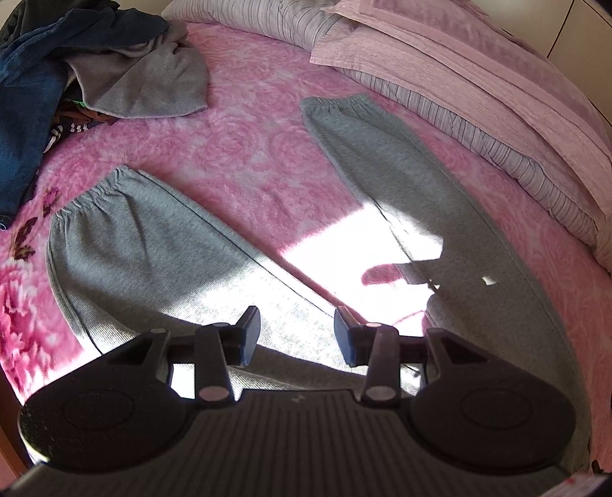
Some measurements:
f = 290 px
How much further from the lens than the gray pants at (161, 245) is point (329, 77) (inches)? Tell me briefly.
11.2 inches, approximately.
Based on this photo, what's the distance between point (242, 86) and point (362, 50) (inches)? Tell me briefly.
Straight line: 10.2 inches.
Would you say the bunchy cuff at (92, 199) is behind point (435, 221), depth-wise, from the camera's view? (Y/N)
N
Farther one, point (172, 284) or point (242, 86)? Answer in a sentence.
Point (242, 86) is the more distant one.
depth of point (362, 50)
(Unit: inches) Answer in a sentence.
Point (362, 50) sits about 19.0 inches away.
How far do you reckon point (329, 77) is from the bunchy cuff at (92, 199) (inches)? Tell me briefly.
Roughly 21.4 inches.
How far off is point (415, 121) from whoever took this picture (inches)? Answer in a sentence.
The depth is 20.7 inches.
